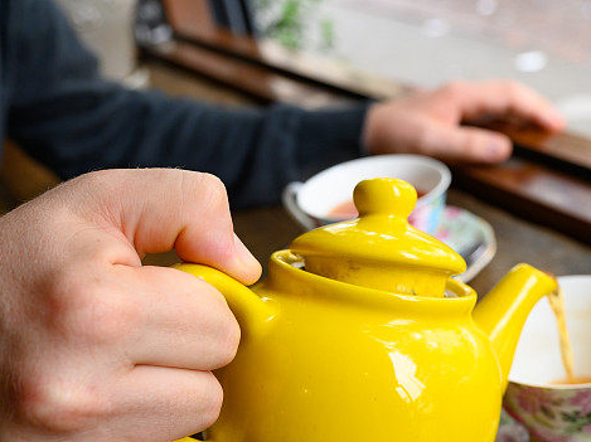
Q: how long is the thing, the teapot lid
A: Measured along its longest side, the teapot lid is about 64 mm.
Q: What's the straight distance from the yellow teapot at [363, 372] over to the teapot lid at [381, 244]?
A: Measured point to point, the yellow teapot at [363, 372] and the teapot lid at [381, 244] are 49 mm apart.
